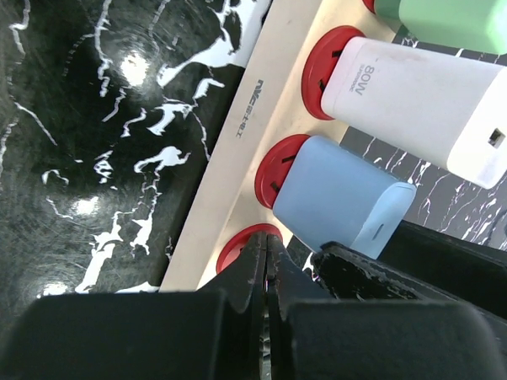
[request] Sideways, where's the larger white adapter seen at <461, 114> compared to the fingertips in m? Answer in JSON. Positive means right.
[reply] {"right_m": 0.056}
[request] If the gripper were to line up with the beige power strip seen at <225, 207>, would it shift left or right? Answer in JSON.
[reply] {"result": "left"}
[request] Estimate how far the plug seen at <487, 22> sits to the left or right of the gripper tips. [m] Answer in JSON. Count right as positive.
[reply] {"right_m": 0.065}
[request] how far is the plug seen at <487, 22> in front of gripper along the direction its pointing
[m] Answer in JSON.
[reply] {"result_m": 0.018}
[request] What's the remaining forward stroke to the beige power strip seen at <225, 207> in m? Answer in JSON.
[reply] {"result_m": 0.006}
